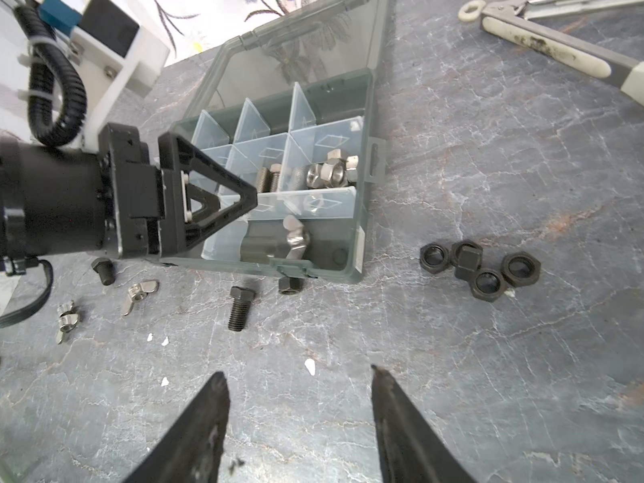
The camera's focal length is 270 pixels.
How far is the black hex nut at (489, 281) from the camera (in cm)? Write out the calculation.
True size ≈ 2.4 cm
Opposite edges: (474, 297), (499, 272)
Apparent size = √((499 - 474)² + (297 - 272)²) = 35 px
Depth = focal length · true size / apparent size = 270 · 2.4 / 35 = 18.5 cm
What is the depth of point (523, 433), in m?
0.168
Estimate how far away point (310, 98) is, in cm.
31.0
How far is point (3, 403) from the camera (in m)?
0.435
